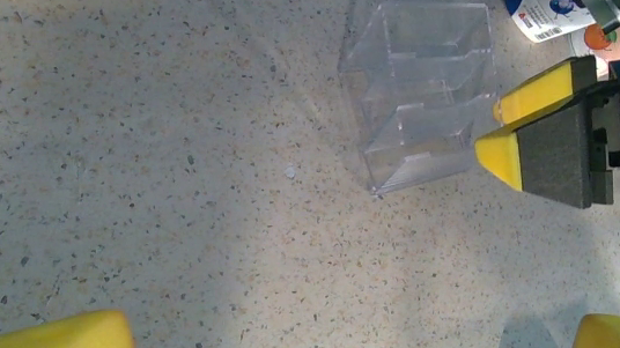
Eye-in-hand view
how much the gripper must go left-right, up-down and front-back for touching the blue-lidded cup? Use a full sentence.
Answer: Expressed in the hand's own frame, the displacement to the blue-lidded cup is 0.182 metres right, 0.017 metres up and 0.381 metres forward.
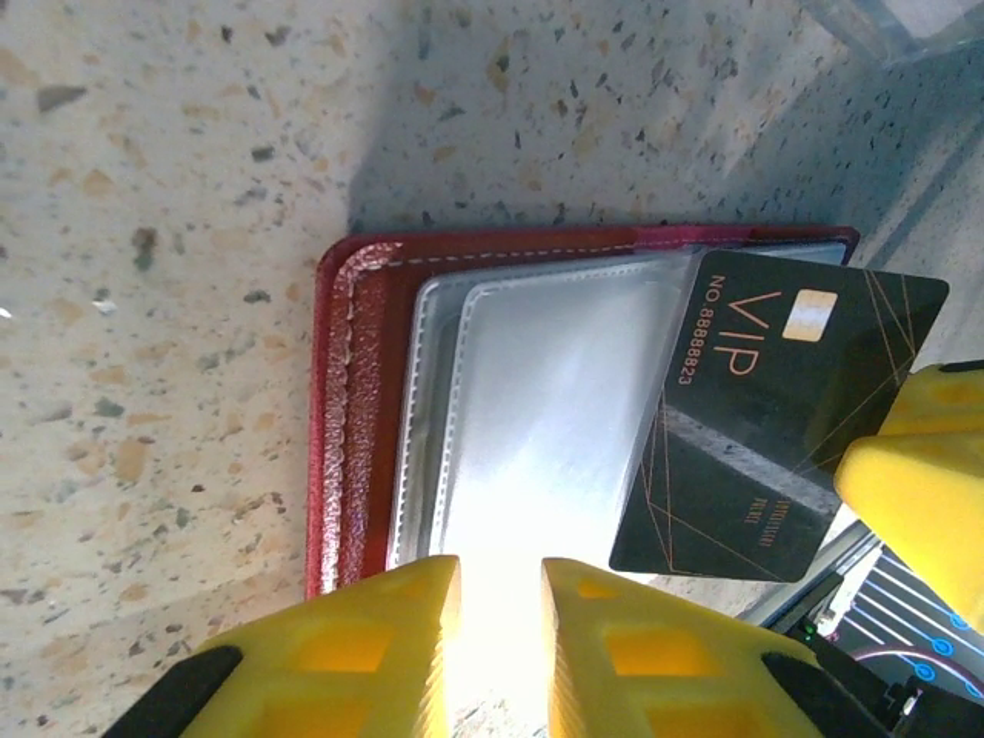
how much the gripper must go left-right, up-down and front-back for touching the red card holder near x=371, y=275? Use a full sentence.
Answer: Expressed in the hand's own frame, the displacement to the red card holder is 0.016 metres left, 0.050 metres up and 0.002 metres forward.
